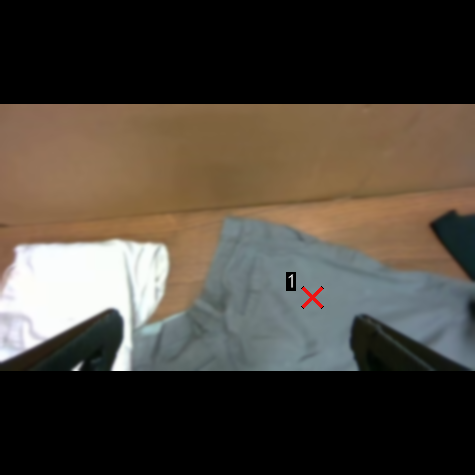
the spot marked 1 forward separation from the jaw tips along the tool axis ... 314 mm
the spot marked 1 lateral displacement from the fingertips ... 149 mm right
